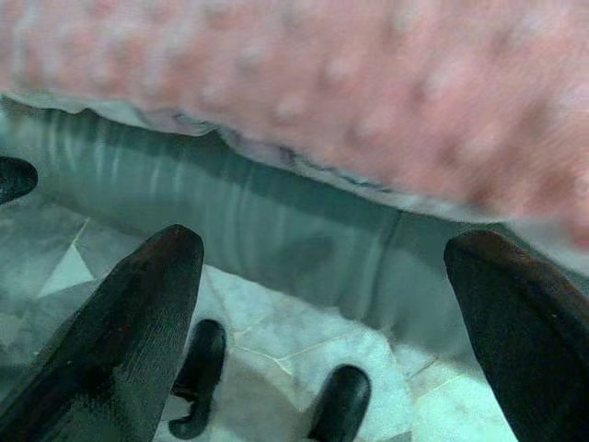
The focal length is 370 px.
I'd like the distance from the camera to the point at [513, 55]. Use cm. Somewhere near 9.3 centimetres.
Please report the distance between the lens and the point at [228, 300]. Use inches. That's 27.4 inches.
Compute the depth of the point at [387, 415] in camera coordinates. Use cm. Somewhere near 60.6 centimetres.
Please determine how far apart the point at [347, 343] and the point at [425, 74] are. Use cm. Estimated: 59.6 centimetres.
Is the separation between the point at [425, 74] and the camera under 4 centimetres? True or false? False
